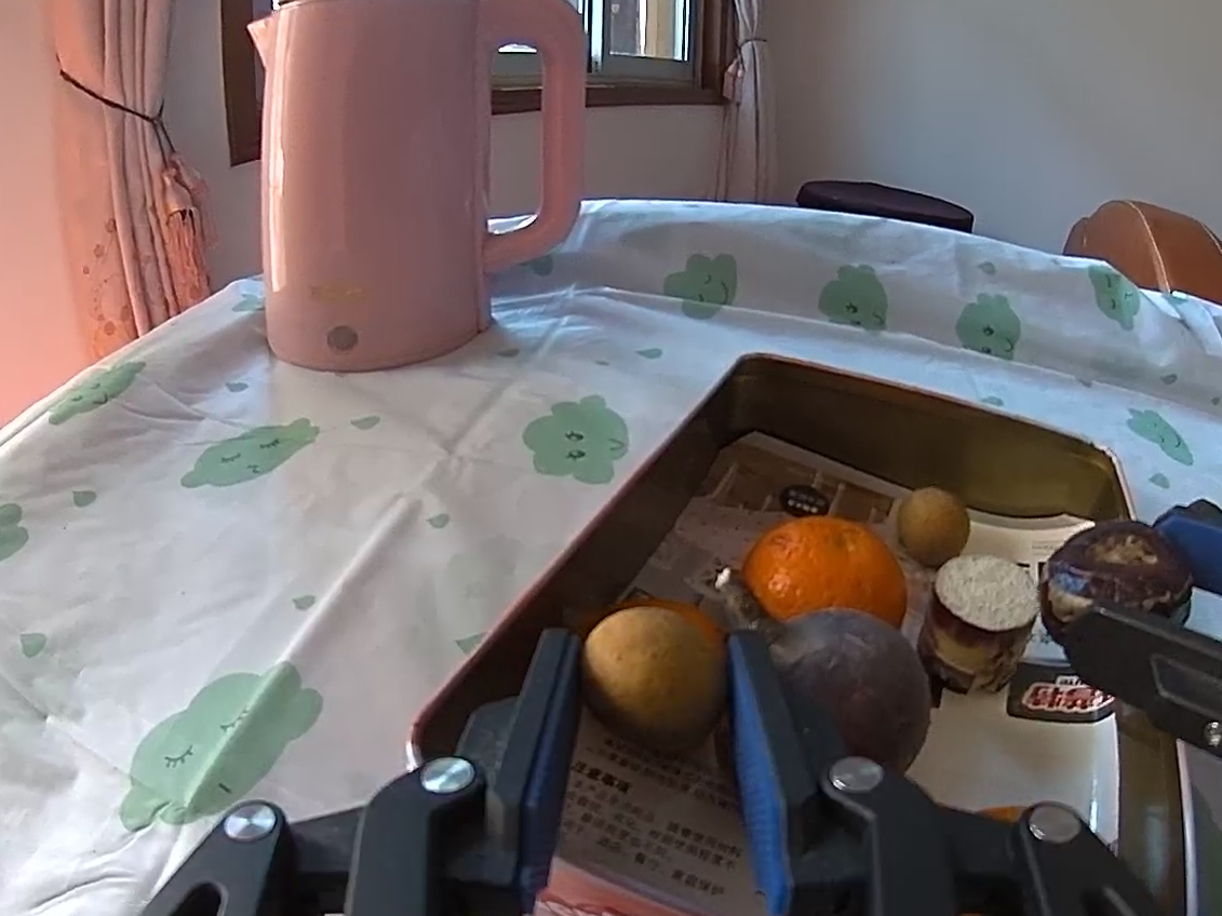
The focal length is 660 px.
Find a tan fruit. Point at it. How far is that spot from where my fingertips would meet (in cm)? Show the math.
Where the fingertips would meet: at (651, 656), depth ≈ 13.1 cm
Tan fruit: at (653, 677), depth ≈ 10.7 cm
Ahead = object depth - fingertip depth = 10.7 - 13.1 = -2.4 cm
Right of the fingertips ≈ 0.0 cm
Down from the fingertips ≈ -0.2 cm
Total distance = √(ahead² + right² + down²) = √((-2.4)² + 0.0² + (-0.2)²) = 2.4 cm
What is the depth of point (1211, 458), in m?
0.294
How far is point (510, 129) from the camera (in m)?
1.305
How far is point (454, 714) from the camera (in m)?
0.116
